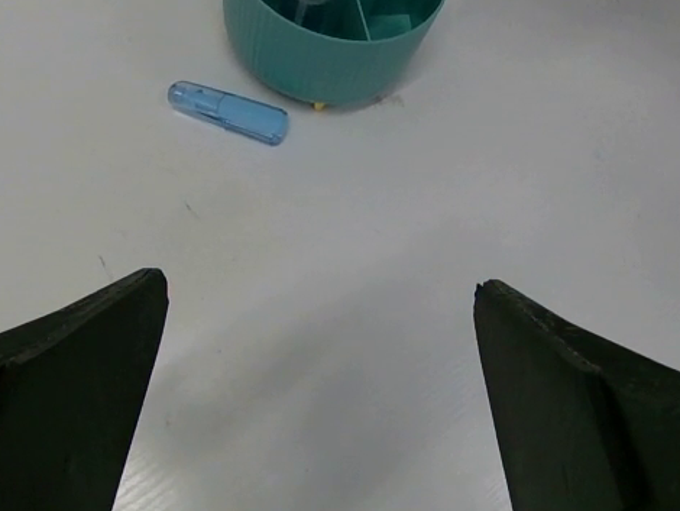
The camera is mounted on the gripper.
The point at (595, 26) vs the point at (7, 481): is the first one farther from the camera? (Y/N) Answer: Y.
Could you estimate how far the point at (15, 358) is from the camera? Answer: 3.5 inches.
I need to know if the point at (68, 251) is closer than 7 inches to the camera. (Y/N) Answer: N.
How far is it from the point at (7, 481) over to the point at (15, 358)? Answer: 0.7 inches.
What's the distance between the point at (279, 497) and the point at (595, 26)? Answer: 19.1 inches.
